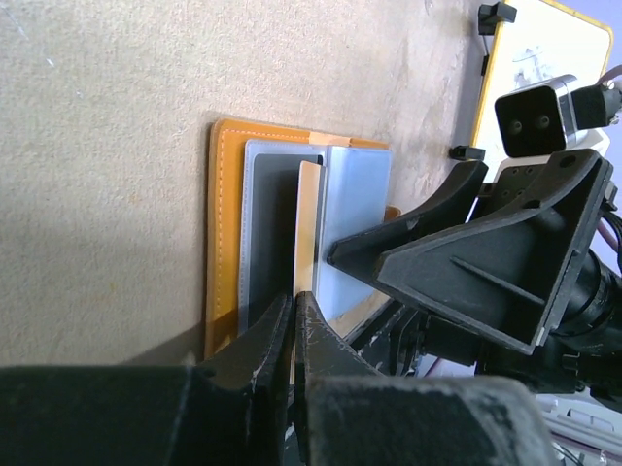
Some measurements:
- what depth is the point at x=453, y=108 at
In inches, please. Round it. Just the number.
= 17
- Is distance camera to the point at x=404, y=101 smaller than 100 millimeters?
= No.
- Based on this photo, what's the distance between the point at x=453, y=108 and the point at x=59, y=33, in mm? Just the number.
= 413
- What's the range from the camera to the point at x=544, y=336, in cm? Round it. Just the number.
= 17
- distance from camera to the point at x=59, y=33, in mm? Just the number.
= 79
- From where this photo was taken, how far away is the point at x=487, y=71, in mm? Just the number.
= 415
